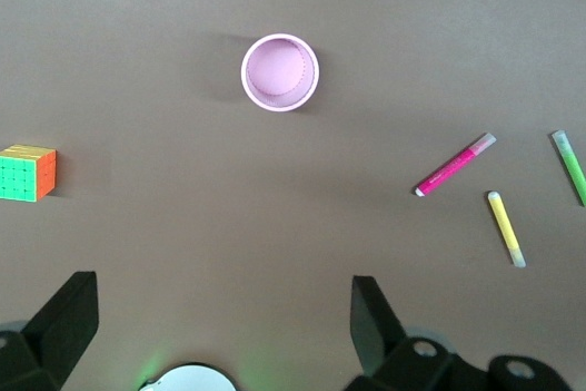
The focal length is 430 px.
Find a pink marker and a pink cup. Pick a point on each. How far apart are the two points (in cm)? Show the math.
Pink marker: at (466, 156), depth ≈ 62.2 cm
Pink cup: at (281, 69), depth ≈ 59.4 cm
Difference across the image ≈ 29.6 cm
Depth difference = 62.2 - 59.4 = 2.8 cm
Total distance = sqrt(difference across the image^2 + depth difference^2) = sqrt(29.6^2 + 2.8^2) = 29.7 cm
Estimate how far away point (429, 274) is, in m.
0.670
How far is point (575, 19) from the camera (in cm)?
58.1
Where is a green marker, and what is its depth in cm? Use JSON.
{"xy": [560, 136], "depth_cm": 61.2}
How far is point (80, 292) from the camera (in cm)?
13.7
